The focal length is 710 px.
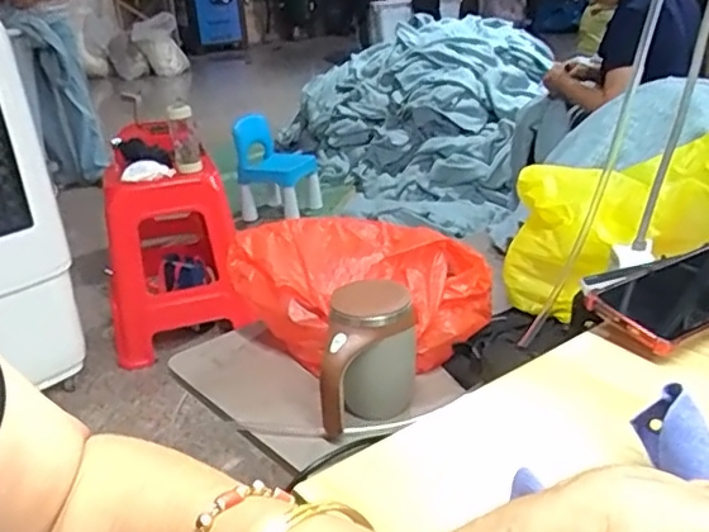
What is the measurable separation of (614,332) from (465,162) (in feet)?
7.150

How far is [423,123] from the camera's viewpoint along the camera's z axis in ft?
9.580

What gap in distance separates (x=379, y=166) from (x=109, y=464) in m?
2.670

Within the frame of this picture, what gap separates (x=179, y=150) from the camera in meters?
1.847

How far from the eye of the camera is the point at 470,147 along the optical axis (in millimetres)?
2721

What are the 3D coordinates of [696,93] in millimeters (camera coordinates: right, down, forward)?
(491, -247, 1014)

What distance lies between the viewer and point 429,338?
0.829 metres

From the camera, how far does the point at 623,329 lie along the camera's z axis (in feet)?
1.764

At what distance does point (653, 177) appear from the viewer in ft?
2.625

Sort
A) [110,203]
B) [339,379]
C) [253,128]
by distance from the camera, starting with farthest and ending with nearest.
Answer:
1. [253,128]
2. [110,203]
3. [339,379]

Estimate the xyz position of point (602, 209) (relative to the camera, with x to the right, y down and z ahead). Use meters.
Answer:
(0.281, -0.064, 0.801)

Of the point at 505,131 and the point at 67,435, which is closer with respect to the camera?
the point at 67,435

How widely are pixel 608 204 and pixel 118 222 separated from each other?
1353mm

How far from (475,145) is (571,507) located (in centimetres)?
267.4

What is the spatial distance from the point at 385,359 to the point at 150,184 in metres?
1.278

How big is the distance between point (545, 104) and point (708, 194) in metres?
1.632

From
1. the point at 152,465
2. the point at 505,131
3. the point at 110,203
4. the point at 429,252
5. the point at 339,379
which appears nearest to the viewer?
the point at 152,465

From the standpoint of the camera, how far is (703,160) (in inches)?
34.30

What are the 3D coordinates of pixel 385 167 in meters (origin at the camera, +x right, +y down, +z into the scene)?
(0.128, -0.400, 2.901)

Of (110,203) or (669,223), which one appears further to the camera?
(110,203)

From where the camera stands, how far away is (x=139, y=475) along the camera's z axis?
11.56 inches

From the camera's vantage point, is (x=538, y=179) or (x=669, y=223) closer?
(x=669, y=223)

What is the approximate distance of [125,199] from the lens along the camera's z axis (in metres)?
1.817
